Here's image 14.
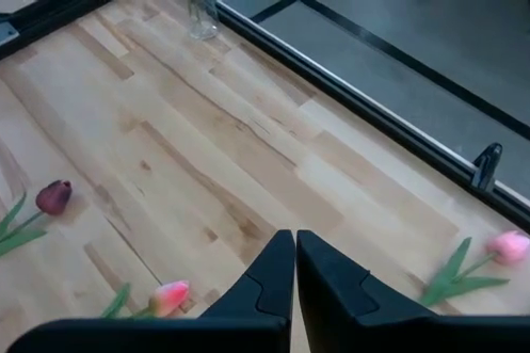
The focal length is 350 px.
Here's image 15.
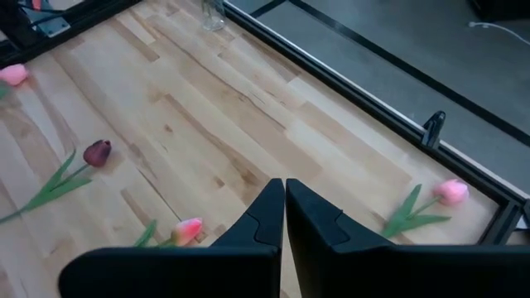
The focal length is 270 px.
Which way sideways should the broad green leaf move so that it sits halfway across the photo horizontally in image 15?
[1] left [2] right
1
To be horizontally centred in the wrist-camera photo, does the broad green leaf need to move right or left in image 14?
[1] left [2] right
1
